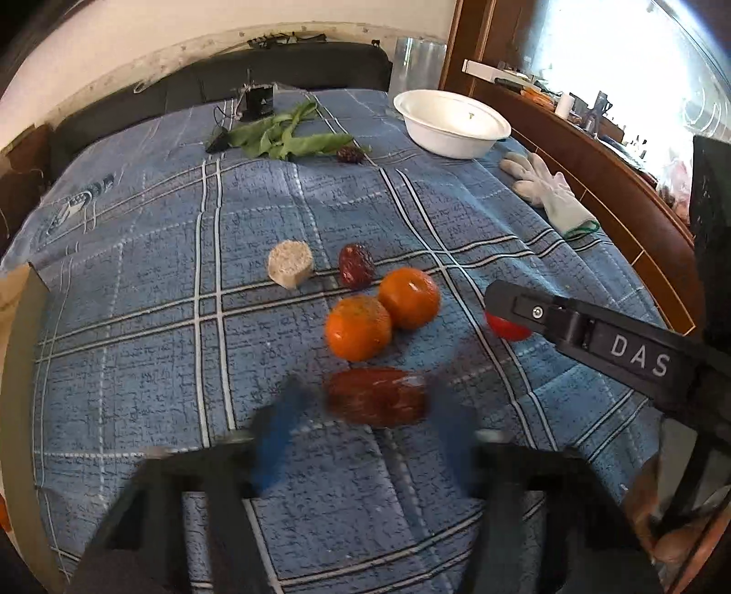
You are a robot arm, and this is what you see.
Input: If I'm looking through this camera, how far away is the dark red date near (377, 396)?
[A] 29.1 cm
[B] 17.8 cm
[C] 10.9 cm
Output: [C]
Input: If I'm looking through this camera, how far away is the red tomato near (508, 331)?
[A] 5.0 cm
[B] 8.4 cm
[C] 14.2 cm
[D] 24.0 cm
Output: [C]
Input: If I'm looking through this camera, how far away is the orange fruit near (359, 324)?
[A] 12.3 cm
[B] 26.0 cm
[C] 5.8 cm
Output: [A]
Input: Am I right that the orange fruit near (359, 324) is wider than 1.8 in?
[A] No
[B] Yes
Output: [A]
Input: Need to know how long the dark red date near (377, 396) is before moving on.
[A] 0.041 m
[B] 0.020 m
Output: [A]
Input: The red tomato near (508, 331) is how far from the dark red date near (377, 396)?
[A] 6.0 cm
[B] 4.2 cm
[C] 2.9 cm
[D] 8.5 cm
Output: [D]
